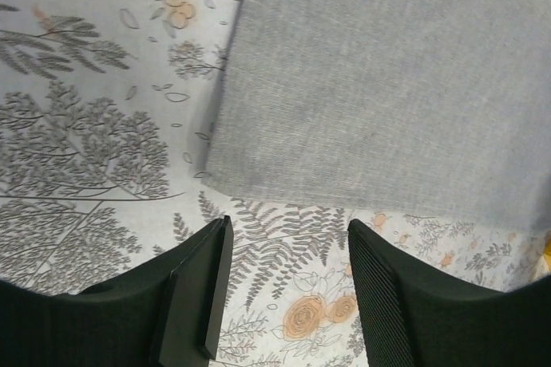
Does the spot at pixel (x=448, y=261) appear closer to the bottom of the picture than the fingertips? yes
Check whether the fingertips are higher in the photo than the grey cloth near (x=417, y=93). no
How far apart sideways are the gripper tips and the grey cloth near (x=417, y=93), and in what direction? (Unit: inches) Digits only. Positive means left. -3.8
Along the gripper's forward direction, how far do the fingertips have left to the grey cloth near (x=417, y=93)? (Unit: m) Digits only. 0.137
